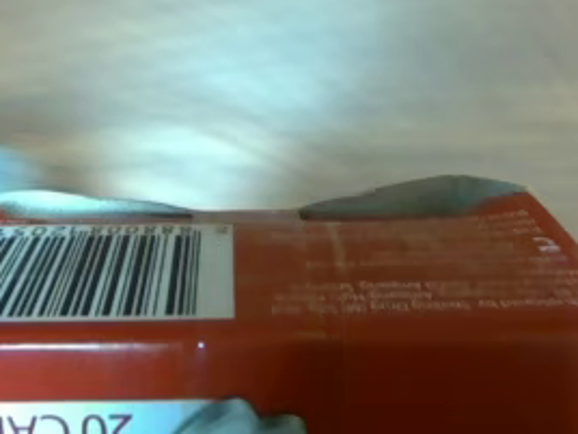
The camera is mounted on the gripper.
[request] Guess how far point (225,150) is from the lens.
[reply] Its depth is about 27.3 centimetres.
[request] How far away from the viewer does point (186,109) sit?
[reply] I'd say 27.2 centimetres.
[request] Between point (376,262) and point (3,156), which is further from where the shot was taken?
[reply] Point (3,156) is the more distant one.
